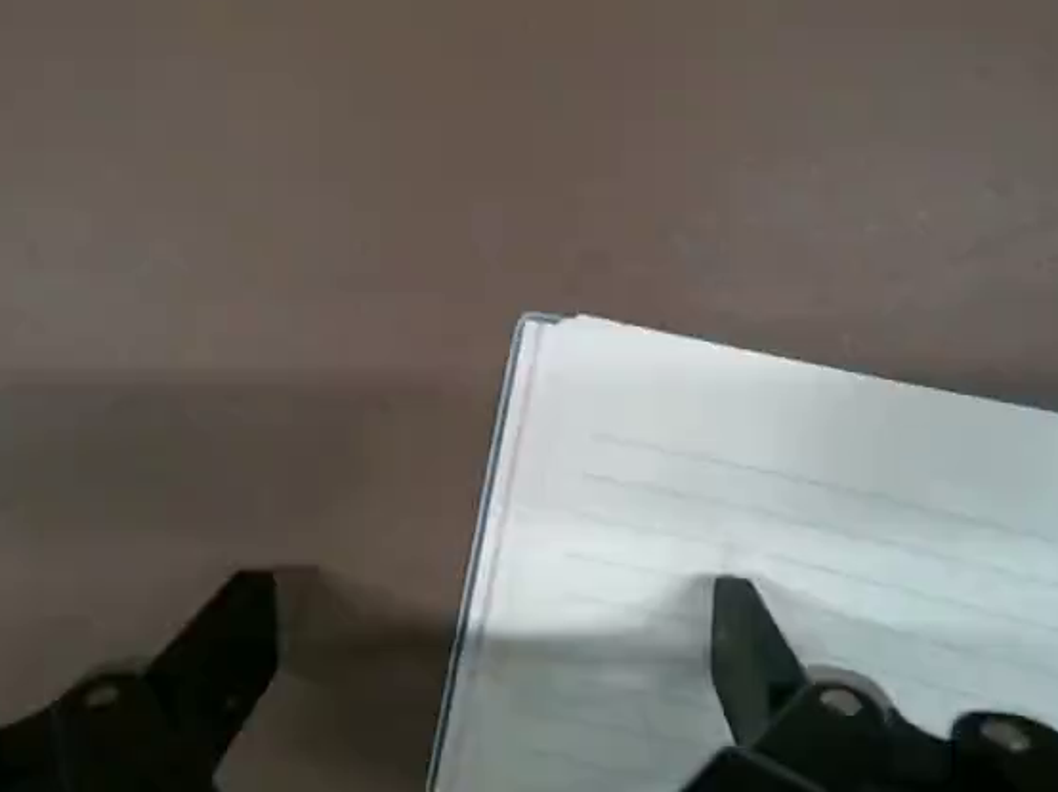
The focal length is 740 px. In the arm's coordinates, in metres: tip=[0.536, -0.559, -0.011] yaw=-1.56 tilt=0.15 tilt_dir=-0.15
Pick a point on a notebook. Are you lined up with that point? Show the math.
Notebook: pixel (938, 542)
Going straight down, the gripper lands at: (497, 584)
Error right in the image ≈ 0.085 m
Error up in the image ≈ 0.011 m
Image right, in the arm's axes = (cos(yaw), sin(yaw)) = (cos(-1.56), sin(-1.56)) = (0.011, -1.000)
Image up, in the arm's axes = (-sin(yaw), cos(yaw)) = (1.000, 0.011)
Move = error right × image right + error up × image up = 0.085 × (0.011, -1.000) + 0.011 × (1.000, 0.011) = (0.012, -0.085) m
New position = tip + move = (0.536, -0.559) + (0.012, -0.085) = (0.548, -0.644) m
Length of the move = √(0.012² + (-0.085)²) = 0.086 m
Lined up (within 0.02 m)? 0.086 ≥ 0.02, so no
